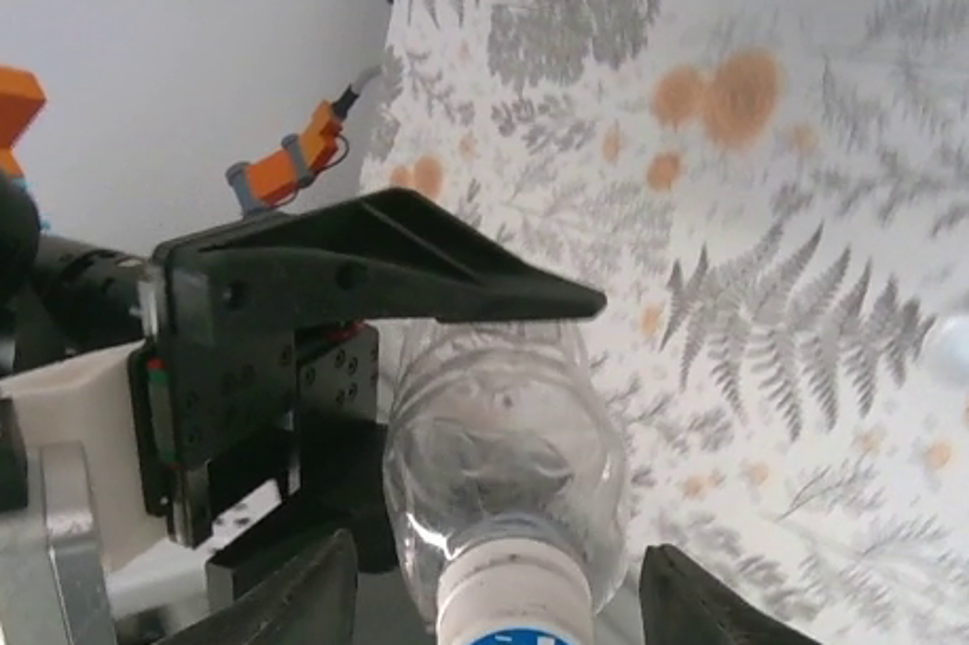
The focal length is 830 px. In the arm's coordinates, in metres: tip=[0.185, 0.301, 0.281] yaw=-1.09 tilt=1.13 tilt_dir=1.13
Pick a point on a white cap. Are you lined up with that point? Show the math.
White cap: at (515, 599)
Where the gripper would land if lowered vertically: (573, 545)
Gap right in the image ≈ 0.000 m
Gap up in the image ≈ -0.008 m
Image right, in the arm's axes = (cos(yaw), sin(yaw)) = (cos(-1.09), sin(-1.09)) = (0.462, -0.887)
Image up, in the arm's axes = (-sin(yaw), cos(yaw)) = (0.887, 0.462)
Move = gap right × image right + gap up × image up = 0.000 × (0.462, -0.887) + (-0.008) × (0.887, 0.462) = (-0.007, -0.004) m
New position = tip + move = (0.185, 0.301) + (-0.007, -0.004) = (0.178, 0.297) m
Length of the move = √((-0.007)² + (-0.004)²) = 0.008 m
Lined up (within 0.02 m)? 0.008 < 0.02, so yes
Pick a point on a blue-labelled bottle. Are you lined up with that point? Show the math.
Blue-labelled bottle: at (506, 451)
Where the gripper would land if lowered vertically: (573, 545)
Gap right in the image ≈ -0.029 m
Gap up in the image ≈ 0.016 m
Image right, in the arm's axes = (cos(yaw), sin(yaw)) = (cos(-1.09), sin(-1.09)) = (0.462, -0.887)
Image up, in the arm's axes = (-sin(yaw), cos(yaw)) = (0.887, 0.462)
Move = gap right × image right + gap up × image up = -0.029 × (0.462, -0.887) + 0.016 × (0.887, 0.462) = (0.001, 0.033) m
New position = tip + move = (0.185, 0.301) + (0.001, 0.033) = (0.186, 0.334) m
Length of the move = √(0.001² + 0.033²) = 0.033 m
Lined up (within 0.02 m)? 0.033 ≥ 0.02, so no
